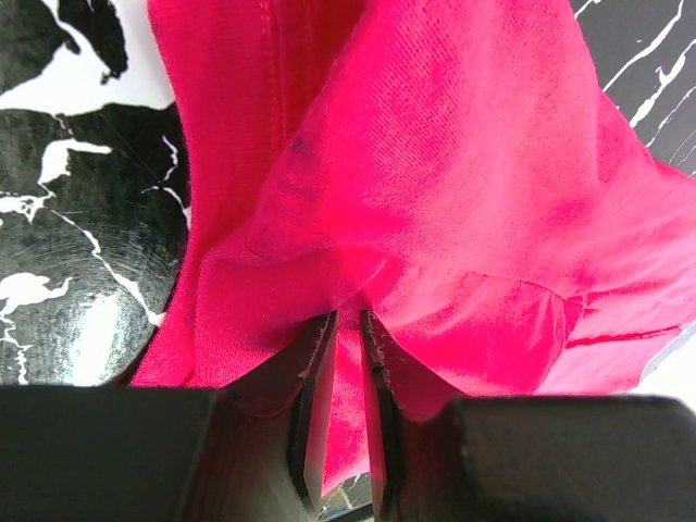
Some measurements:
How far from pixel column 661, row 187 is the cloth located at column 457, row 196?
A: 139.9 centimeters
B: 29.8 centimeters
C: 64.5 centimeters
D: 13.7 centimeters
Answer: D: 13.7 centimeters
13 centimeters: is pixel column 643, row 214 farther than that from the camera?
A: No
B: Yes
Answer: B: Yes
Estimate, in the real 3D scene, the distance from pixel column 643, row 214 to pixel column 376, row 335.
A: 8.8 centimeters
B: 17.0 centimeters
C: 33.0 centimeters
Answer: B: 17.0 centimeters
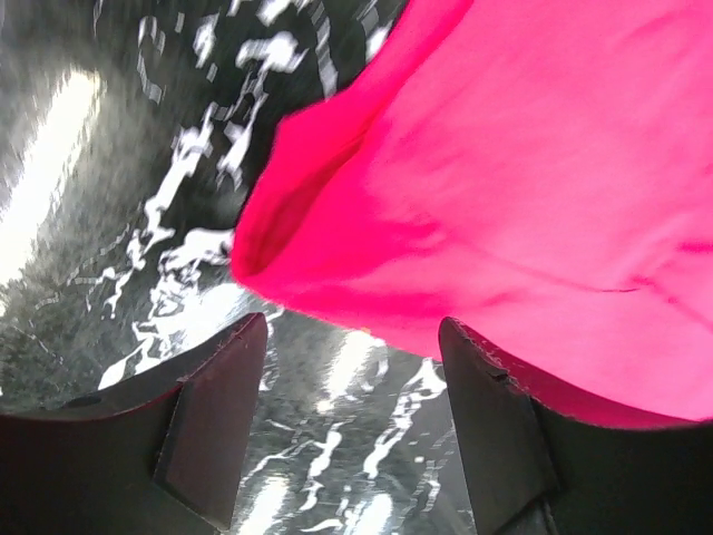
How far from pixel column 392, row 484 is the marbled mat located at column 135, row 223?
A: 20.4 centimeters
B: 34.3 centimeters
C: 57.6 centimeters
Answer: A: 20.4 centimeters
15 centimeters: is the magenta shirt located at column 501, row 167 farther than that from the camera?
A: No
B: Yes
Answer: B: Yes
Estimate, in the real 3D scene, the distance from the magenta shirt located at column 501, row 167 to pixel column 287, row 117.
A: 10.3 centimeters
B: 88.0 centimeters
C: 43.1 centimeters
D: 21.1 centimeters
Answer: A: 10.3 centimeters
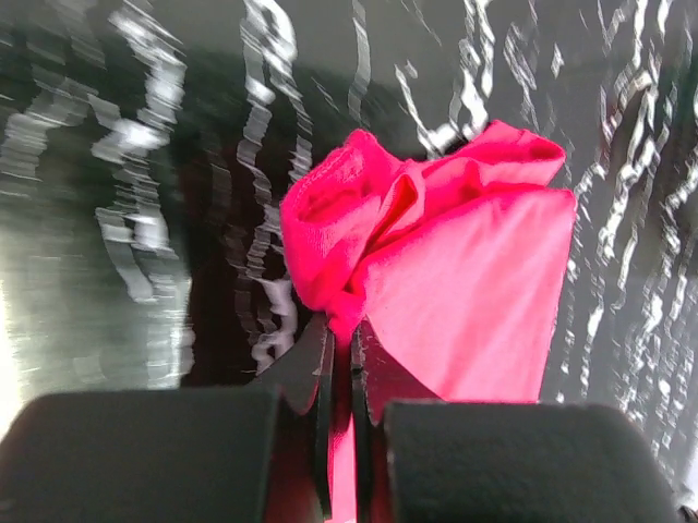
How far from pixel column 96, row 287 is the cloth located at column 459, row 272?
A: 16.2 centimeters
B: 55.2 centimeters
C: 101.9 centimeters
D: 29.9 centimeters
Answer: A: 16.2 centimeters
10 centimeters: is the cloth located at column 459, row 272 farther than that from the camera?
A: No
B: Yes
Answer: B: Yes
Estimate, in the real 3D scene, the distance from pixel column 260, row 62 to pixel column 184, row 124.
A: 2.2 centimeters
B: 8.6 centimeters
C: 16.8 centimeters
D: 4.4 centimeters
Answer: D: 4.4 centimeters
